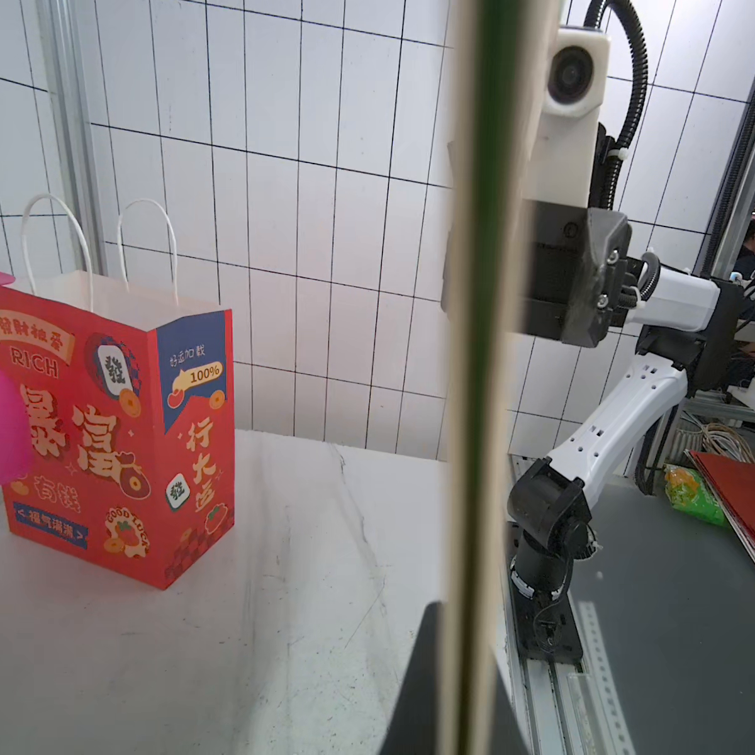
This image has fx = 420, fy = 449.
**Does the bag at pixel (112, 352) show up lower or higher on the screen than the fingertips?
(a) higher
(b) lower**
(a) higher

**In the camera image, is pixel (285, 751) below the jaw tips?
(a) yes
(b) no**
(a) yes

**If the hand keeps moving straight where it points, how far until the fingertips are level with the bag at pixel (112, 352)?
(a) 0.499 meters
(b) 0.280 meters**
(b) 0.280 meters

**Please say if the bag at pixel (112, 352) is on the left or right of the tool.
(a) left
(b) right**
(a) left

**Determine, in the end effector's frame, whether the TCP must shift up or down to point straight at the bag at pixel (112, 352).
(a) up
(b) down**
(b) down

